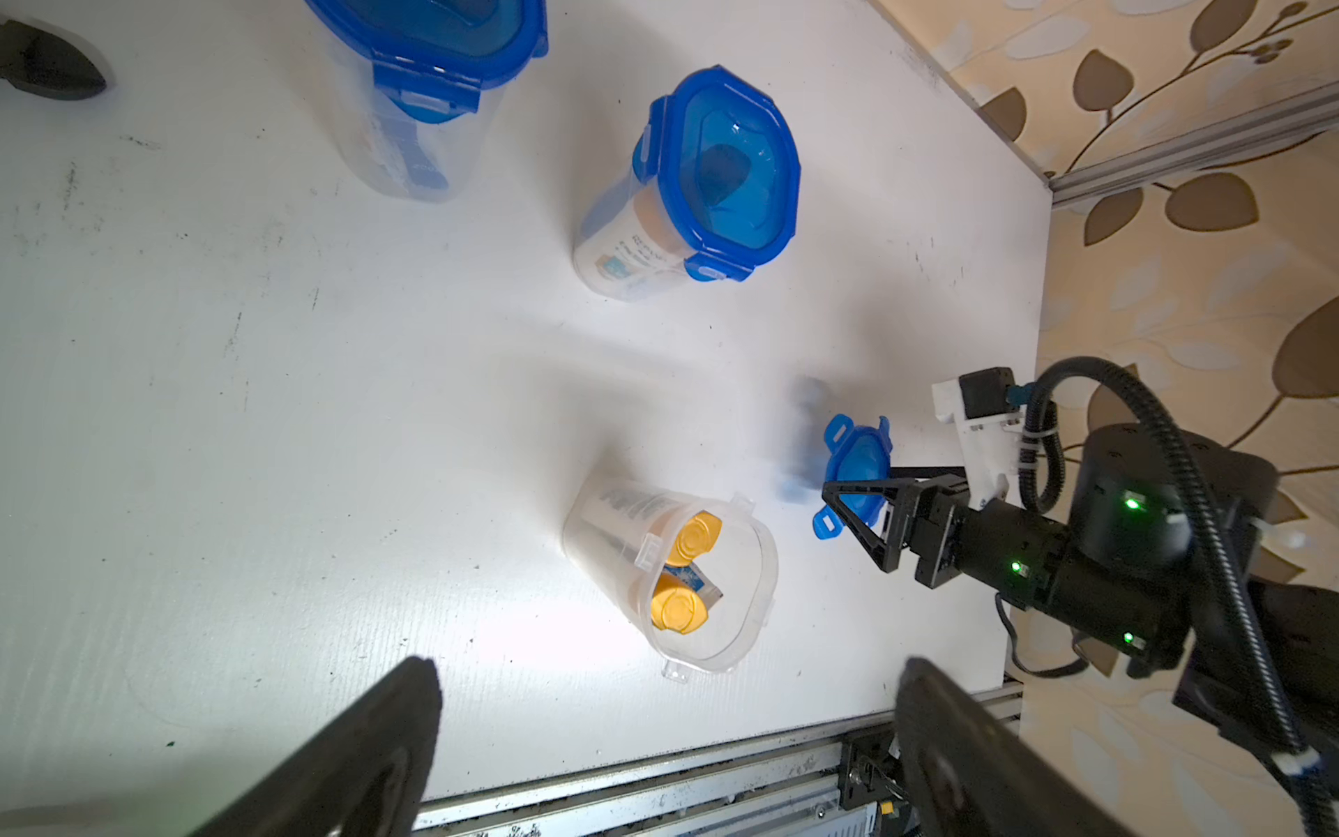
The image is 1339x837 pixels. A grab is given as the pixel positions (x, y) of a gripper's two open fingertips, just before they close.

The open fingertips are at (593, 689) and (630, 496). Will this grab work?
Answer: No

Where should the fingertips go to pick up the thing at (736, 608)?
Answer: [[640, 640], [709, 483]]

